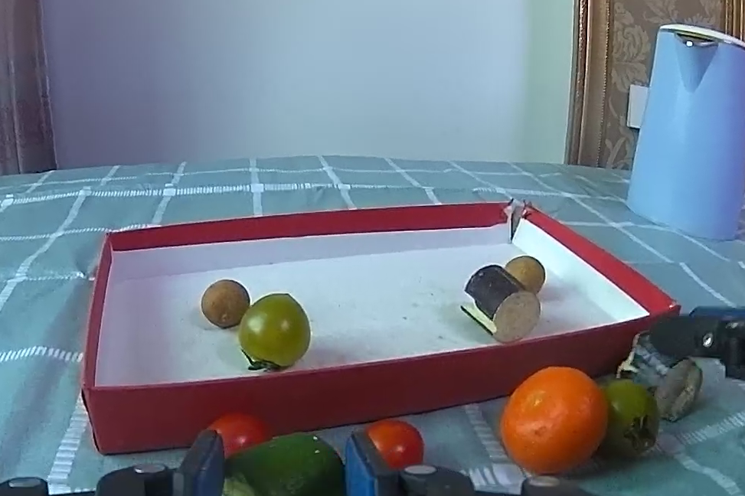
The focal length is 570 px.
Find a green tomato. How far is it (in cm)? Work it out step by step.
Pixel: (273, 331)
Edge pixels: (249, 358), (301, 306)
Size in pixels = √((301 − 249)² + (358 − 306)²) = 74 px
Actual size ≈ 3.5 cm
Distance = focal length × actual size / size in pixels = 570 × 3.5 / 74 = 27.0 cm
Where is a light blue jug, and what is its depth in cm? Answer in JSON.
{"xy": [691, 129], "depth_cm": 48.4}
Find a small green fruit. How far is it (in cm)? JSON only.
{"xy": [629, 418], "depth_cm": 20.3}
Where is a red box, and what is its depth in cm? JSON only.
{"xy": [273, 414], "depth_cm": 22.4}
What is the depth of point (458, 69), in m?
1.109
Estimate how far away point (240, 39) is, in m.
1.163
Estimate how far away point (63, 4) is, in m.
1.170
